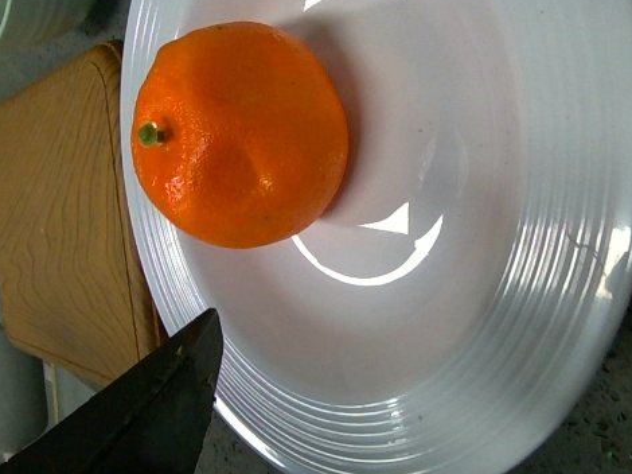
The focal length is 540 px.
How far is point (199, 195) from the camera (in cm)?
15.7
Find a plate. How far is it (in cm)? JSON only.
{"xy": [417, 338], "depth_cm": 16.2}
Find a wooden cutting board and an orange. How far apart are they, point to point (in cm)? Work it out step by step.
Wooden cutting board: at (77, 303), depth ~ 36.3 cm
Orange: at (241, 143), depth ~ 15.4 cm
Gap in the image plane ~ 19.0 cm
Depth gap = 36.3 - 15.4 = 20.9 cm
Straight-line distance = sqrt(gap in the image plane**2 + depth gap**2) = sqrt(19.0**2 + 20.9**2) = 28.2 cm
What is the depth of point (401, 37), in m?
0.167
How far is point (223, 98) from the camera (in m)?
0.151
